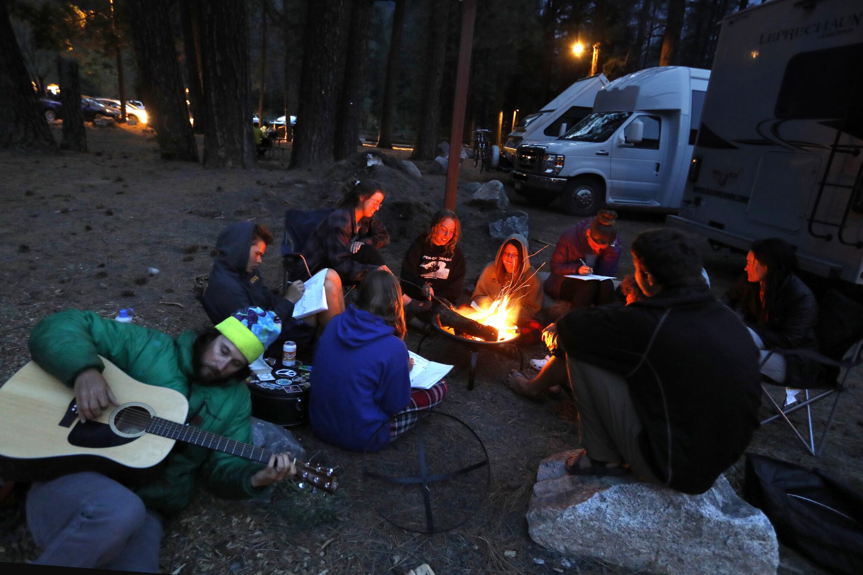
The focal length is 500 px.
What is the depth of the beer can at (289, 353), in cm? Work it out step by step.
Endpoints: (290, 340), (288, 366)
Real size ≈ 17.3 cm
Apparent size = sqrt((290 - 288)^2 + (366 - 340)^2) = 26 px
Depth = focal length * real size / apparent size = 500 * 17.3 / 26 = 332.7 cm
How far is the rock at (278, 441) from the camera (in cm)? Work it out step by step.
Endpoints: (251, 432), (304, 450)
Real size ≈ 30.4 cm
Apparent size = sqrt((304 - 251)^2 + (450 - 432)^2) = 56 px
Depth = focal length * real size / apparent size = 500 * 30.4 / 56 = 271.4 cm
